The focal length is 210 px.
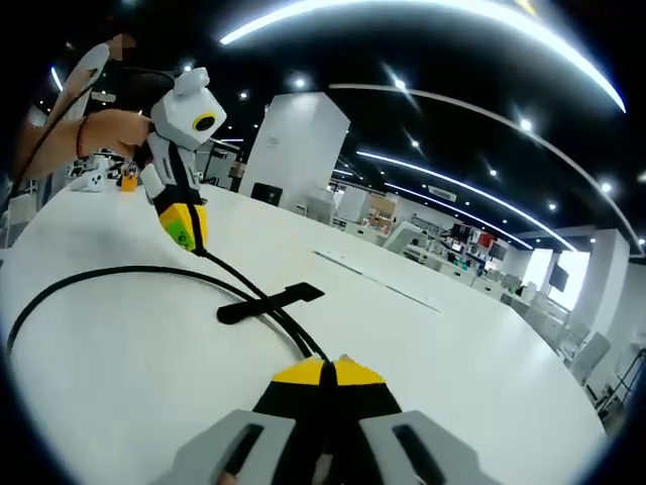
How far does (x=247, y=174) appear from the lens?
303.3 centimetres

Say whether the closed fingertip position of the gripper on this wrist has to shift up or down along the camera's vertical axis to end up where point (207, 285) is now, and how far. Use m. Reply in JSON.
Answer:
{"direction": "up", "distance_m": 0.029}

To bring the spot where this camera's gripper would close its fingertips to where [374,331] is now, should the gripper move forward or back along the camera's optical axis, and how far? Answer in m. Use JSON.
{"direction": "forward", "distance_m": 0.083}

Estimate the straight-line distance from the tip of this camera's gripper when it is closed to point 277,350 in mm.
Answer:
49

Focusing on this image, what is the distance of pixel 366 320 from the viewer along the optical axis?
0.759 feet

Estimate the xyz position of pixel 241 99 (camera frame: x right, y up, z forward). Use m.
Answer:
(-1.718, 3.270, 3.223)

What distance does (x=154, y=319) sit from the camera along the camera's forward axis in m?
0.111

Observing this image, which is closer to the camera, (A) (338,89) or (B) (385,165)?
(A) (338,89)

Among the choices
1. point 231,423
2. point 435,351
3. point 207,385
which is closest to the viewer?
point 231,423

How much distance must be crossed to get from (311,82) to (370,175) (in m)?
3.147

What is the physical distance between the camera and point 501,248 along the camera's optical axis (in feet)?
11.661

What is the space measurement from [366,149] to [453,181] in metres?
2.200

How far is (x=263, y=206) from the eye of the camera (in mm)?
1060

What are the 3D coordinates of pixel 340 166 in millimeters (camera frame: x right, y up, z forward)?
(405, 2434, 5245)

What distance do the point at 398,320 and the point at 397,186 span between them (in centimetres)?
582.4

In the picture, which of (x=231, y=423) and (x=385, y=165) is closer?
(x=231, y=423)

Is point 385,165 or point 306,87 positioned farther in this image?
point 385,165

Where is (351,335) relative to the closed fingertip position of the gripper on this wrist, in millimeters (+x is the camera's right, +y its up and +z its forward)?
(14, -18, 64)

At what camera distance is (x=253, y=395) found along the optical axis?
9.6cm

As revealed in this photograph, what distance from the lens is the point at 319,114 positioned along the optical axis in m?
2.610

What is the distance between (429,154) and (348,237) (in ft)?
13.031

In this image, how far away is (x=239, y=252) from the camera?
30.7 centimetres

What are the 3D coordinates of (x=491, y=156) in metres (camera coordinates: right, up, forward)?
(2.880, 1.780, 2.535)

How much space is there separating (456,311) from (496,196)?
5.212m

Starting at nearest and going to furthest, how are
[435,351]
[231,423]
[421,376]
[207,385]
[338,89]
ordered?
[231,423]
[207,385]
[421,376]
[435,351]
[338,89]

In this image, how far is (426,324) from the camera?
267mm

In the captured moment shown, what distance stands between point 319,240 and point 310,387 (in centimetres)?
54.4
